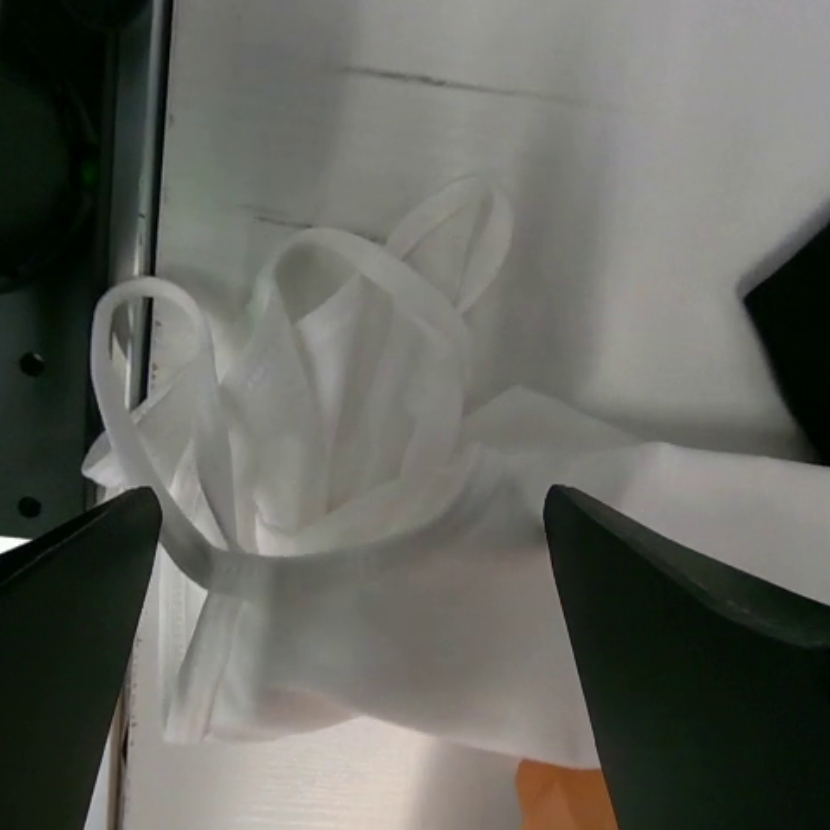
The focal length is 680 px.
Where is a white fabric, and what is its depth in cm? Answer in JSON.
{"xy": [355, 519], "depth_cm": 17.8}
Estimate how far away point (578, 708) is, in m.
0.162
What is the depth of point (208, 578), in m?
0.147
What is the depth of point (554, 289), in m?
0.190
